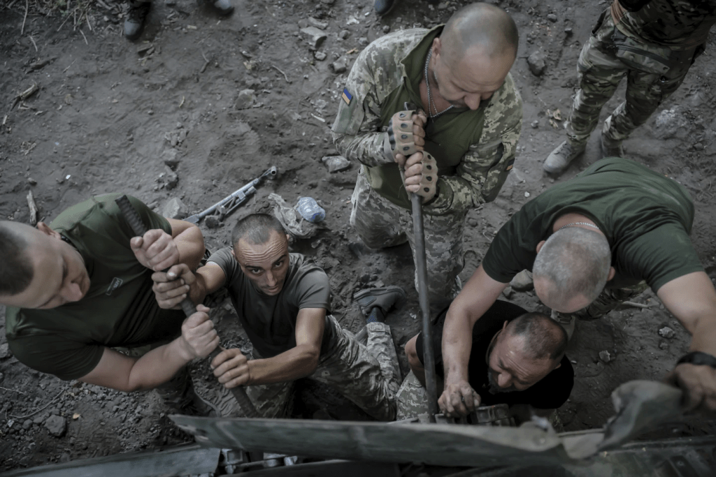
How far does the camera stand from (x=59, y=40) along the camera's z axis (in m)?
4.96

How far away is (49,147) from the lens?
441 centimetres

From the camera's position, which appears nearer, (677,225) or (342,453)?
(342,453)

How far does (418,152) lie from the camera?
2.36 m

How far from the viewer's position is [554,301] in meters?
1.94

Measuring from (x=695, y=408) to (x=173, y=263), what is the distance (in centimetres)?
202

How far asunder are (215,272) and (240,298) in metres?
0.23

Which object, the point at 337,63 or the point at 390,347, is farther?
the point at 337,63

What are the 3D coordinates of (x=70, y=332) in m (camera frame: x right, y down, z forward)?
(-1.30, 0.43, 2.02)

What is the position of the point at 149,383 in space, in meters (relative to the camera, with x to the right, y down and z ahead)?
(-1.03, 0.72, 2.20)

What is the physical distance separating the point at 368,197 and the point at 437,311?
0.94 meters

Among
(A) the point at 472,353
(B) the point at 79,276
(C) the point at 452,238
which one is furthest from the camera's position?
(C) the point at 452,238

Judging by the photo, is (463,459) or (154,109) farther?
(154,109)

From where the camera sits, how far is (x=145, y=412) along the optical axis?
3172mm

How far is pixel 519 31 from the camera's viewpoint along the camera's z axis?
4734mm

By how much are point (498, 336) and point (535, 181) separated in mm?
2398

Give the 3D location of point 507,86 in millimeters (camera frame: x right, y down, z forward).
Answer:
(810, -824, 2424)

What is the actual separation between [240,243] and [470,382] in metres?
1.40

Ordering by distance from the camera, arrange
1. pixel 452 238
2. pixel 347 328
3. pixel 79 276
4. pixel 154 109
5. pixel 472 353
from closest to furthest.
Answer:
pixel 79 276
pixel 472 353
pixel 452 238
pixel 347 328
pixel 154 109

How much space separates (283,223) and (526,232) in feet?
7.08

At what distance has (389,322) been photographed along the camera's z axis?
362 cm

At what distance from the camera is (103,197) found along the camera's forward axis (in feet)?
7.22

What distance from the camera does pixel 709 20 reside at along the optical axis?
2.87 metres
